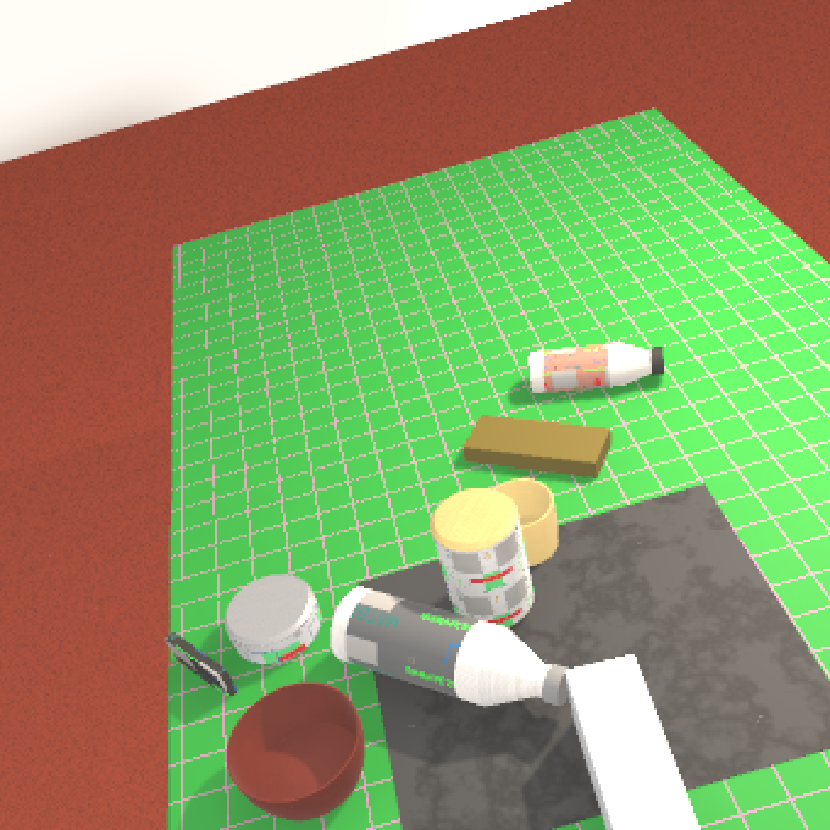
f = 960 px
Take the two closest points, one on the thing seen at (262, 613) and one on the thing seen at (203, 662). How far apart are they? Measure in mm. about 26 millimeters
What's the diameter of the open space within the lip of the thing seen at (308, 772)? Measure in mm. about 105 millimeters
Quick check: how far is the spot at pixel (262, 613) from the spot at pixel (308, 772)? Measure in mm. about 160 millimeters
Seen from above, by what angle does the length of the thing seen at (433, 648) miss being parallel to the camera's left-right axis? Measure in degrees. about 29°
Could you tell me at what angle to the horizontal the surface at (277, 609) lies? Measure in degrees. about 0°
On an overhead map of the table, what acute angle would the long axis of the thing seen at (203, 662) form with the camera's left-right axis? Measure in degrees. about 42°
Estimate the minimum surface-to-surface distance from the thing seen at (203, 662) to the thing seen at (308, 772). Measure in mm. about 62 millimeters
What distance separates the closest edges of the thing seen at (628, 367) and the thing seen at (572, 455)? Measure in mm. about 55 millimeters
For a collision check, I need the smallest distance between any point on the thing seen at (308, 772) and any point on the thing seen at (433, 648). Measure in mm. about 37 millimeters
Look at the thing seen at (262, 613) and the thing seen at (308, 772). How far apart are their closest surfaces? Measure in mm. about 65 millimeters
